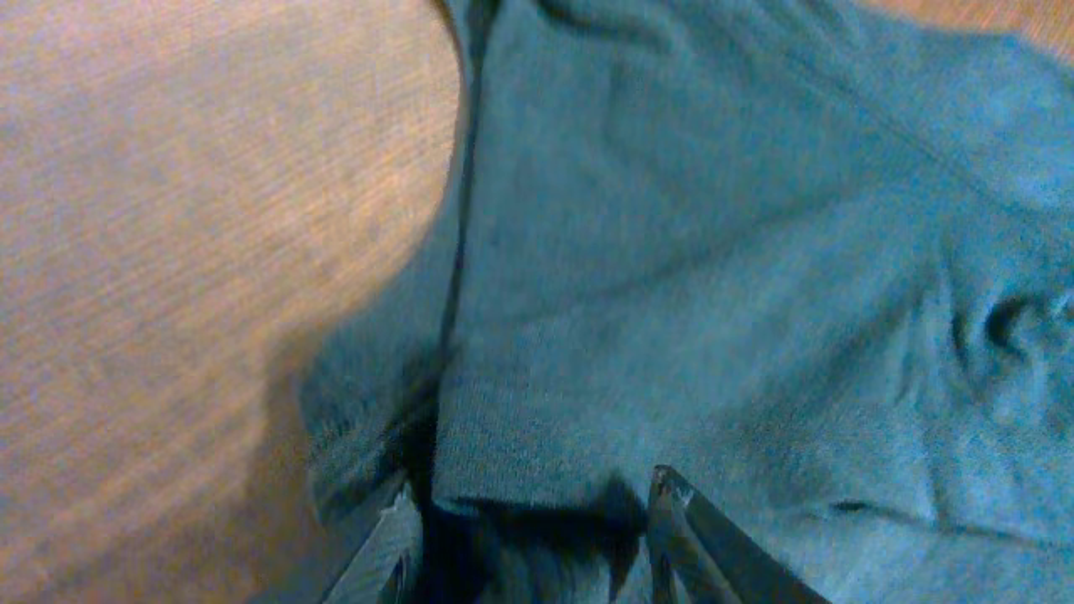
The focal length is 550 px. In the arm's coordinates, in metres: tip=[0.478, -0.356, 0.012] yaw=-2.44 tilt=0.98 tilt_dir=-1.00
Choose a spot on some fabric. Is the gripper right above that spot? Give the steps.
Fabric: pixel (732, 287)
Spot straight below the gripper: (525, 504)
Gap right in the picture ≈ 0.057 m
Gap up in the picture ≈ 0.059 m
Picture right, in the arm's axes = (cos(yaw), sin(yaw)) = (cos(-2.44), sin(-2.44)) = (-0.764, -0.645)
Picture up, in the arm's axes = (-sin(yaw), cos(yaw)) = (0.645, -0.764)
Move = gap right × picture right + gap up × picture up = 0.057 × (-0.764, -0.645) + 0.059 × (0.645, -0.764) = (-0.005, -0.082) m
Target = tip + move = (0.478, -0.356) + (-0.005, -0.082) = (0.473, -0.438) m
Distance to move = √((-0.005)² + (-0.082)²) = 0.082 m
Lined up (within 0.02 m)? 0.082 ≥ 0.02, so no
